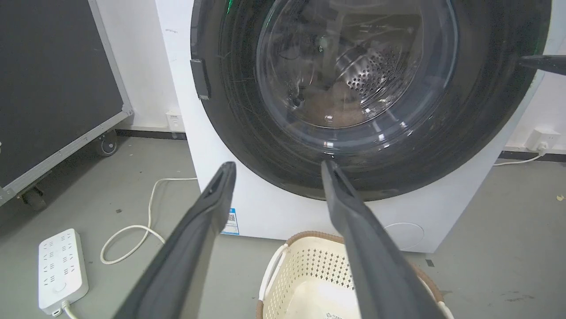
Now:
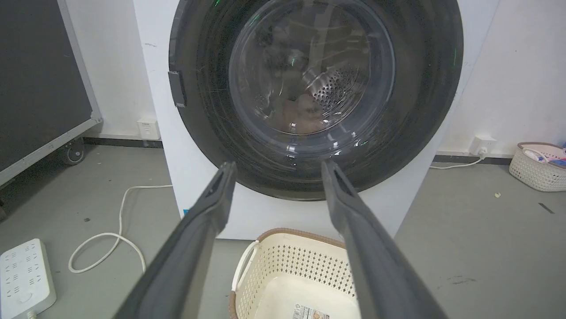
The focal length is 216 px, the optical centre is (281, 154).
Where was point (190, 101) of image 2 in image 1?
[214, 93]
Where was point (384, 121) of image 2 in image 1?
[442, 112]
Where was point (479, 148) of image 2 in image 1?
[538, 142]
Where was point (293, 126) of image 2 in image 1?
[330, 118]
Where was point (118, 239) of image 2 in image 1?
[147, 232]
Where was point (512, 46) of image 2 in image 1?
out of view
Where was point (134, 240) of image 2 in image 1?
[162, 233]
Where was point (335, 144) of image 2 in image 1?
[381, 137]
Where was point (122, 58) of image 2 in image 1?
[150, 50]
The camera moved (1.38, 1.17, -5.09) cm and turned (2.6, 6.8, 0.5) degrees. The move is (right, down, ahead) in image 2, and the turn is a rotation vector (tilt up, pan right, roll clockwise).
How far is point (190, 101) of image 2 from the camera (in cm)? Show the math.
Match in image 1: (214, 93)
Lens distortion: small
Without the rotation = (214, 93) rotated by (-2.6, -6.8, -0.5) degrees = (185, 102)
Shift in x = 185 − 190 = -5 px, too small to triangulate
Depth by eye ≈ 39.5 cm
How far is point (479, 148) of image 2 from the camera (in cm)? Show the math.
Match in image 1: (538, 142)
Lens distortion: too large to triangulate
Depth by eye ≈ 105.4 cm
